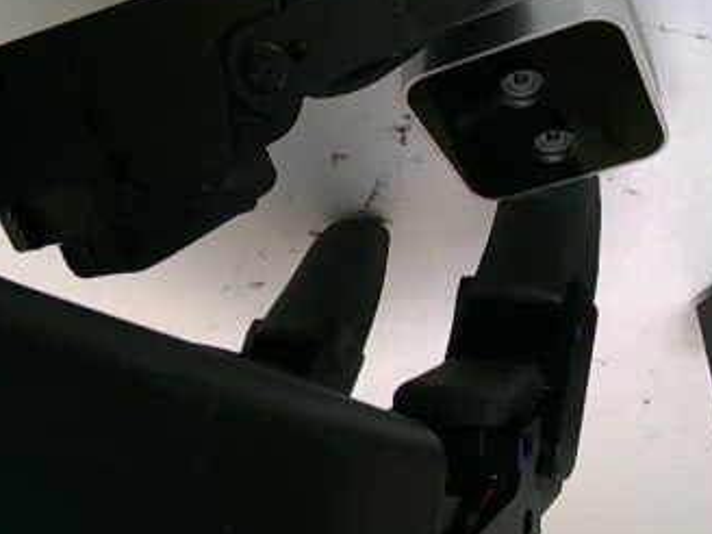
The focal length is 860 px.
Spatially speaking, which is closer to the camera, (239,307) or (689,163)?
(689,163)

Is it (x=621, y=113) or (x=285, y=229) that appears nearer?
(x=621, y=113)

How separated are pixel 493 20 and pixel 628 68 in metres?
0.025

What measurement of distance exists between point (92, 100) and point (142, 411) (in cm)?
3.3

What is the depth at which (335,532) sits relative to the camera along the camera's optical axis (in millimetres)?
81

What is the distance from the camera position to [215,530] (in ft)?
0.230

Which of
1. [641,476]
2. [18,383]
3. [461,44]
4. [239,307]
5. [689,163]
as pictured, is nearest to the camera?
[18,383]

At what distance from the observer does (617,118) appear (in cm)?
15.4

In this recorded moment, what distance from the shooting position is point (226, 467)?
7.1 centimetres

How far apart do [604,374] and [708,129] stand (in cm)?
12.7

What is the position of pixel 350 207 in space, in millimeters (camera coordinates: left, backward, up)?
(1, -217, 15)

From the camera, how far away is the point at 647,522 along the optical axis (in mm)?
433

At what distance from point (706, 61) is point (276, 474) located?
0.441ft

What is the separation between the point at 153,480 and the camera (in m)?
0.066

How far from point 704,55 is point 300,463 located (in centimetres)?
13.0

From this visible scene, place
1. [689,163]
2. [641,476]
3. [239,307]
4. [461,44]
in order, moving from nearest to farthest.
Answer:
[461,44] → [689,163] → [239,307] → [641,476]

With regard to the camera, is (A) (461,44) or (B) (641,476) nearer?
(A) (461,44)

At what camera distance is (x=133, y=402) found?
64mm

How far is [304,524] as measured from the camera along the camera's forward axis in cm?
7.7

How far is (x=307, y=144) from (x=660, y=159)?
0.081 meters

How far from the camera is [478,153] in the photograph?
0.539 ft

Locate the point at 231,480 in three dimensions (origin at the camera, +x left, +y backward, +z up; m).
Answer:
(0.010, -0.071, -0.017)

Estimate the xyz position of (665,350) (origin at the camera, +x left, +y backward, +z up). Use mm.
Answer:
(-98, -270, -26)
